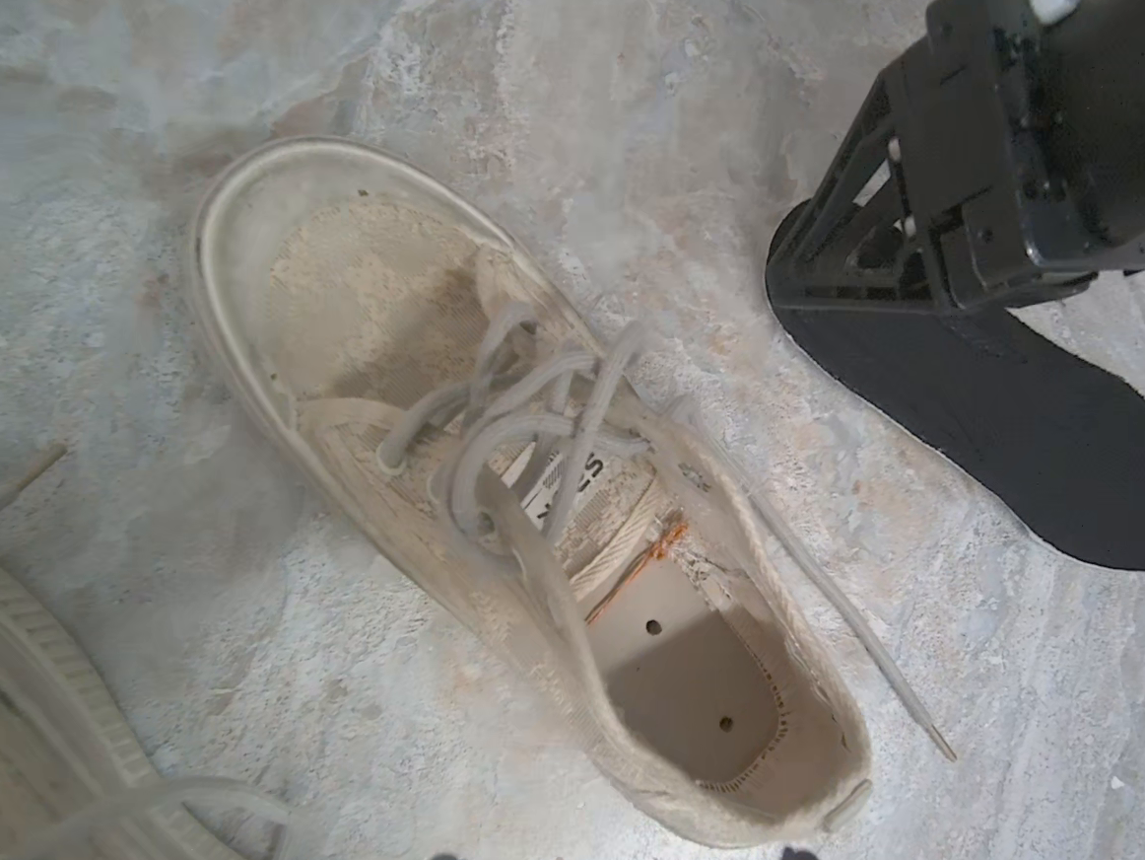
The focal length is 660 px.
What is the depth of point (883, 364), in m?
0.270
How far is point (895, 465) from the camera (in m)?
0.270
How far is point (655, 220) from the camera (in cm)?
25.2
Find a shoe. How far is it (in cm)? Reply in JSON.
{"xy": [416, 365], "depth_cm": 19.9}
